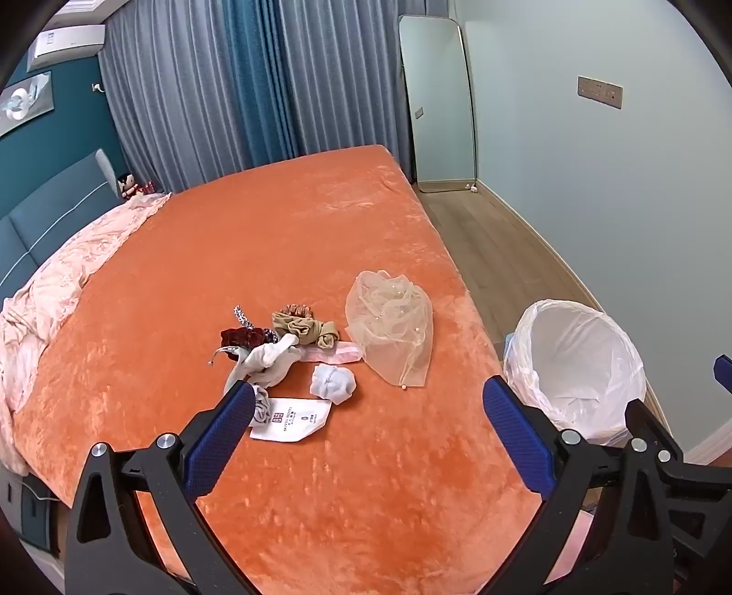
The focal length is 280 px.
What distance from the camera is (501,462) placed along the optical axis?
0.271m

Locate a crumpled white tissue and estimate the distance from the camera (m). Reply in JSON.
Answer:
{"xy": [333, 383], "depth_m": 0.347}

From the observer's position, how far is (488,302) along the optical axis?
44.39 inches

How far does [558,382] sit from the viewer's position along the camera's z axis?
468mm

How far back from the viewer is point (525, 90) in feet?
3.352

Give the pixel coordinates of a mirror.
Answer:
(439, 105)

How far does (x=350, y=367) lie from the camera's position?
412 millimetres

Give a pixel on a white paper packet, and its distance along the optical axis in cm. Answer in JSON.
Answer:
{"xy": [293, 420], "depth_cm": 34.0}

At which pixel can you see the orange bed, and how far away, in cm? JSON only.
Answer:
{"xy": [284, 256], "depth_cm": 66.3}

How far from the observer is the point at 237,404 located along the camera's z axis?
0.094m

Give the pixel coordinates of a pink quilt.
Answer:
(55, 293)

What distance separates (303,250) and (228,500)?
0.559 meters

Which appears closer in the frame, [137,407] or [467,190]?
[137,407]

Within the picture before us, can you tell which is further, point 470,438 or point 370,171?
point 370,171

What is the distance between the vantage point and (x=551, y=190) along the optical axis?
3.723 feet

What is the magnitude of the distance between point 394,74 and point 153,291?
6.347 ft

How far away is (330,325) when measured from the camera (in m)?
0.450

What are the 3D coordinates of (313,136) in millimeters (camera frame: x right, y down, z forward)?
(-383, -1153, 1761)

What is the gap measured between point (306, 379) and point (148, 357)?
0.388 metres

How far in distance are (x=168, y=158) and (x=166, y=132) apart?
23.3 cm

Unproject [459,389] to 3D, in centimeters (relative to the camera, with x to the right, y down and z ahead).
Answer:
(12.5, 12.5, 35.6)

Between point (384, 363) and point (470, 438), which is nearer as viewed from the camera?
point (470, 438)

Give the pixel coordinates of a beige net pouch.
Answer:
(394, 327)
